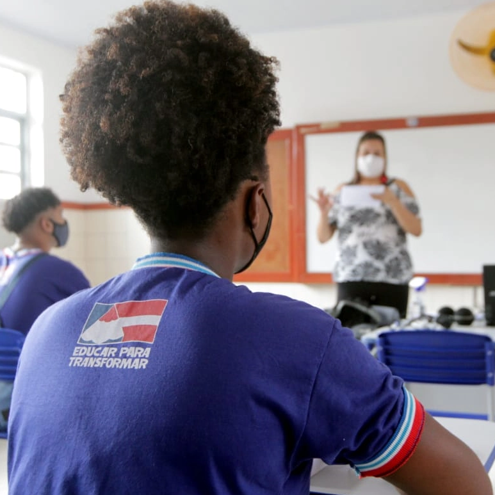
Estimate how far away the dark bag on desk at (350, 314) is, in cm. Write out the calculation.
Edges: (326, 310), (380, 325)
Real span ≈ 27.1 cm
Apparent span = √((380 − 326)² + (325 − 310)²) = 56 px
Focal length ≈ 650 px
Depth = focal length × real span ÷ apparent span = 650 × 27.1 ÷ 56 = 314.6 cm
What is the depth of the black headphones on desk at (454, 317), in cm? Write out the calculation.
Edges: (436, 316), (474, 319)
Real span ≈ 18.1 cm
Apparent span = √((474 − 436)² + (319 − 316)²) = 38 px
Depth = focal length × real span ÷ apparent span = 650 × 18.1 ÷ 38 = 309.6 cm
